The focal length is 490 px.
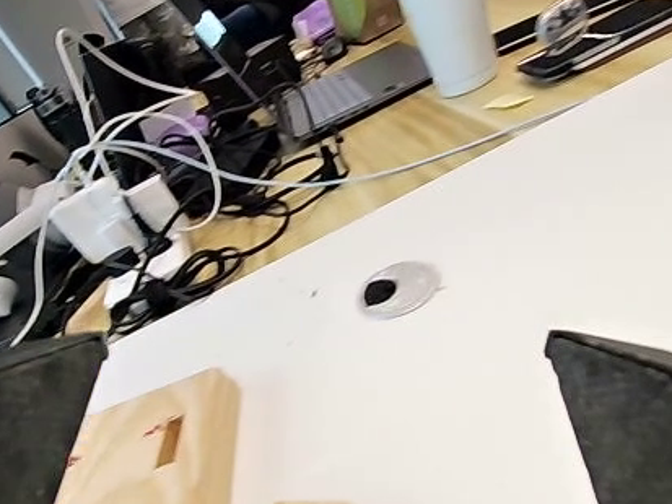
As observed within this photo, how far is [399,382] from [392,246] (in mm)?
138

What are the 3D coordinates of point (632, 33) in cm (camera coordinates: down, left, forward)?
(-20.2, -27.7, 50.0)

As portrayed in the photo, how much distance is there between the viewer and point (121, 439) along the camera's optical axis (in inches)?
10.85

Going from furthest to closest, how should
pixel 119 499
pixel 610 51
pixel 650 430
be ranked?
pixel 610 51 > pixel 119 499 > pixel 650 430

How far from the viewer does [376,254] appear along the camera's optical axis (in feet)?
1.226

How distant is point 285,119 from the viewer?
759 mm

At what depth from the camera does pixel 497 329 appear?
0.258 meters

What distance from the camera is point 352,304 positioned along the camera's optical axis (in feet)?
1.091

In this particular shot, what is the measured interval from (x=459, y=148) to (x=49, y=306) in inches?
18.51

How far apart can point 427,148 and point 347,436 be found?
352 mm

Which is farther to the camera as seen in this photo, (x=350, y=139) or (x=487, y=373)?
(x=350, y=139)

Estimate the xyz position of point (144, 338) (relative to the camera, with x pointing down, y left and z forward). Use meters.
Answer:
(0.076, 0.167, 0.420)

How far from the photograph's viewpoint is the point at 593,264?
0.885ft

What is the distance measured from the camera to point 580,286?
0.260 m

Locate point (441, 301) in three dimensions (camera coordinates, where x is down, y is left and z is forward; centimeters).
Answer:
(3.0, -6.4, 29.7)

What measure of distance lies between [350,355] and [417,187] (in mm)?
194

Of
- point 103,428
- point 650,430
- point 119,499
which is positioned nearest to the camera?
point 650,430

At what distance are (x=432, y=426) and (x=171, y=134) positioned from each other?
1.813ft

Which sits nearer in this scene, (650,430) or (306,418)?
(650,430)

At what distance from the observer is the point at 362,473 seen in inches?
8.61

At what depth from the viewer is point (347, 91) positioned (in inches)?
32.30

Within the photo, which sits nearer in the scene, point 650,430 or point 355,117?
point 650,430

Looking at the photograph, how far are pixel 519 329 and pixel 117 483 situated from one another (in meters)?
0.224
